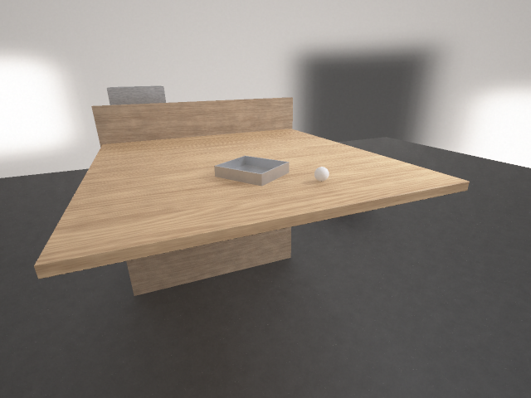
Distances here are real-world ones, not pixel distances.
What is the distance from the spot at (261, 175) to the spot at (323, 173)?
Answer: Approx. 0.18 m.
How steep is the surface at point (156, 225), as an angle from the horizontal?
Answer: Approx. 0 degrees.
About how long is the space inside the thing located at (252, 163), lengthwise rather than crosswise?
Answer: Approx. 0.17 m.
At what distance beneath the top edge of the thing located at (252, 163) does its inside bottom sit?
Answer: Approx. 0.03 m.
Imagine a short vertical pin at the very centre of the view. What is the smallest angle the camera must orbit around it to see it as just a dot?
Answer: Approx. 68 degrees.
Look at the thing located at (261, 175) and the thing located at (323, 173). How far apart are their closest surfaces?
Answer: Approx. 0.11 m.
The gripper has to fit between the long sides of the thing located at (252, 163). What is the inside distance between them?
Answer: Approx. 0.15 m.
